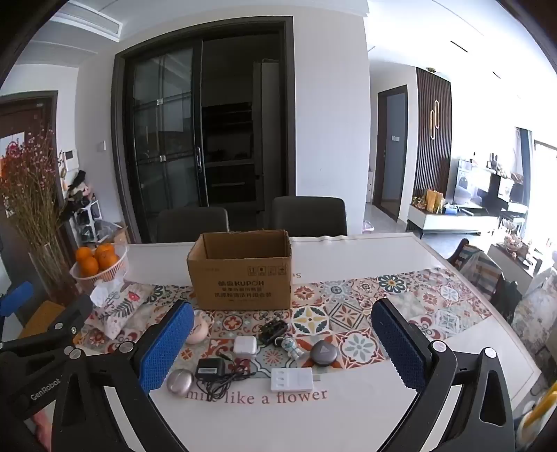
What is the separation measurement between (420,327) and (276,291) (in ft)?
1.22

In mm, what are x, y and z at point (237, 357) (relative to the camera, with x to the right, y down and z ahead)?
(-90, 241, 384)

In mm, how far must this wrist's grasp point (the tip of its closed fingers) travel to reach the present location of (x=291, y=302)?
430

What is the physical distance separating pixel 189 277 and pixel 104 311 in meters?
0.30

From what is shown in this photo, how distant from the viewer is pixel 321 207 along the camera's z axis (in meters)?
1.03

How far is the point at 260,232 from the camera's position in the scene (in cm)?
56.5

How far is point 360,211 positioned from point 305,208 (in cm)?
91.2

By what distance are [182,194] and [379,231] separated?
7.986ft

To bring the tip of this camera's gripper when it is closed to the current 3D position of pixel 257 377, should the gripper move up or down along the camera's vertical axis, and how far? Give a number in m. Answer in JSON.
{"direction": "down", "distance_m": 0.224}

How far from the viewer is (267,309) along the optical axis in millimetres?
504

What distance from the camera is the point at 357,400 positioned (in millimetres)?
285

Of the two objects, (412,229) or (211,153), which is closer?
(412,229)

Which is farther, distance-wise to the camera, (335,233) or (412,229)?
(412,229)

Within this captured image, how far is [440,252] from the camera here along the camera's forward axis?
80.60 inches

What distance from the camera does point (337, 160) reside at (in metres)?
1.54

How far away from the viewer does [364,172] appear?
1.59 meters

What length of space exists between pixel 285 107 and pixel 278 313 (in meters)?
1.49

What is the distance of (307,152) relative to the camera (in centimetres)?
149.7

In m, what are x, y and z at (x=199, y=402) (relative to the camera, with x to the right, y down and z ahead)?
(-0.148, 0.294, 0.281)

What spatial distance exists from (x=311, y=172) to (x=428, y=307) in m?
1.31

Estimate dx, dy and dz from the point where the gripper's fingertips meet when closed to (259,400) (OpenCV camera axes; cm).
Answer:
(-4.0, 24.7, 17.0)

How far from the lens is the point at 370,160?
3471 mm

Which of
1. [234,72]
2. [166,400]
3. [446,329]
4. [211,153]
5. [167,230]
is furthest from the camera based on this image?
[211,153]

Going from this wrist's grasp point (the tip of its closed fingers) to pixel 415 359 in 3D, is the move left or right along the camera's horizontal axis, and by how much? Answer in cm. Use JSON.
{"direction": "right", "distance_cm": 5.1}

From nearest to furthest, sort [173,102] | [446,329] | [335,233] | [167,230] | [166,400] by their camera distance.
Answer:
1. [166,400]
2. [446,329]
3. [167,230]
4. [335,233]
5. [173,102]

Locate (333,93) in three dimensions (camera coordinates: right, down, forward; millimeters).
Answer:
(385, -1095, 1297)

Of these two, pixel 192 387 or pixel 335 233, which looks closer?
pixel 192 387
